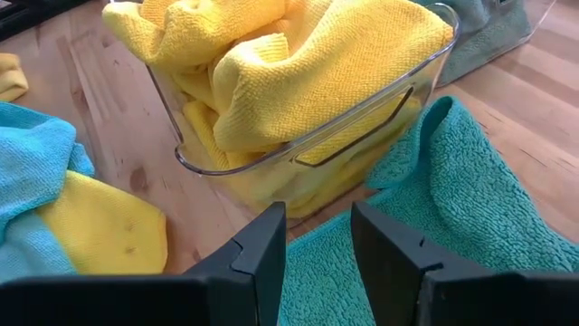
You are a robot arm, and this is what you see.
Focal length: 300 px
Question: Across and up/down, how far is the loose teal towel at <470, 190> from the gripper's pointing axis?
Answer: 0.100 metres right and 0.024 metres down.

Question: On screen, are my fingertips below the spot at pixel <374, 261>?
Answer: No.

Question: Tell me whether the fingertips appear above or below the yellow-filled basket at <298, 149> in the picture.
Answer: Below.

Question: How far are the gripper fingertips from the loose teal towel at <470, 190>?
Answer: 0.126 metres.

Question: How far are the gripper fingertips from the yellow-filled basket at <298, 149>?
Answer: 0.051 metres.

